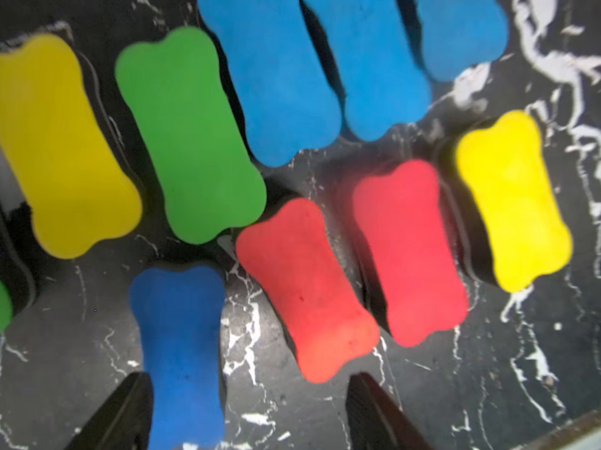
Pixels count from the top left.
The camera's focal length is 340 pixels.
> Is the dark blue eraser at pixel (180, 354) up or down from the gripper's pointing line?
Down.
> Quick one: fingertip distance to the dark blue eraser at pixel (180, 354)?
4.5 centimetres.
